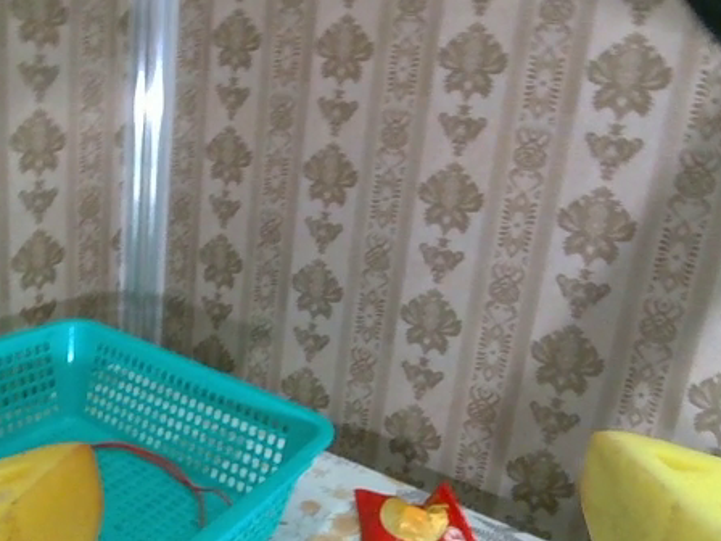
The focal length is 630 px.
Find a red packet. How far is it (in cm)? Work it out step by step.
Location: (396, 528)
Endpoints: (360, 529), (466, 521)
Apparent size = √((466 - 360)² + (529 - 521)²) = 106 px
Physical size ≈ 9.5 cm
Distance = focal length × physical size / apparent size = 630 × 9.5 / 106 = 56.5 cm
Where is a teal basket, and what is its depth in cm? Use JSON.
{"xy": [68, 382], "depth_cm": 67.8}
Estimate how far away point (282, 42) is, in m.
0.702
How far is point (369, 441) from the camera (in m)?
0.731
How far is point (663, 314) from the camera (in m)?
0.561
